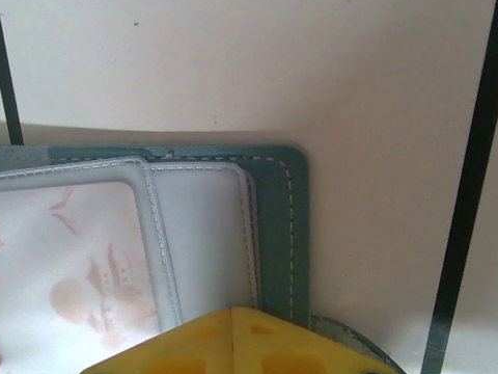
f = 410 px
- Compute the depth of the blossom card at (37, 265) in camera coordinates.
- ~9.6 cm
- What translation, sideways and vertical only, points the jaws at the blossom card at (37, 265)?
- left 4.6 cm and up 1.2 cm
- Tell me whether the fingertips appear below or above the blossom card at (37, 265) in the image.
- below
